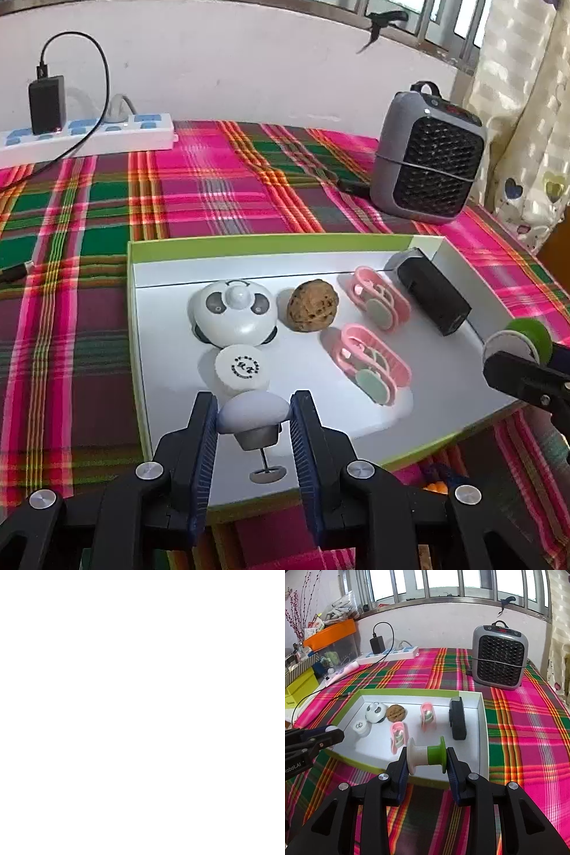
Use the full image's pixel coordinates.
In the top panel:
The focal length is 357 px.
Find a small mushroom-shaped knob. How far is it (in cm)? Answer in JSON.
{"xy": [253, 414], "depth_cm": 10.9}
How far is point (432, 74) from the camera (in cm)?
52.2
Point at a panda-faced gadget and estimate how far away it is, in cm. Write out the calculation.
Position in the image: (234, 313)
Edges: (188, 317), (276, 311)
Size in pixels = sqrt((276 - 188)**2 + (317 - 311)**2) = 88 px
Actual size ~ 4.8 cm
Distance = focal length * actual size / size in pixels = 357 * 4.8 / 88 = 19.5 cm
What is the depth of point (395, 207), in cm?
32.1
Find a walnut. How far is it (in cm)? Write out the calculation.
Position in the image: (312, 305)
Edges: (311, 331), (314, 279)
Size in pixels = sqrt((314 - 311)**2 + (331 - 279)**2) = 52 px
Actual size ~ 2.9 cm
Distance = focal length * actual size / size in pixels = 357 * 2.9 / 52 = 19.9 cm
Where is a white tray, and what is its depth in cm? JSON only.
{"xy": [438, 410], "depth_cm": 18.2}
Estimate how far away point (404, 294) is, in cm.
25.0
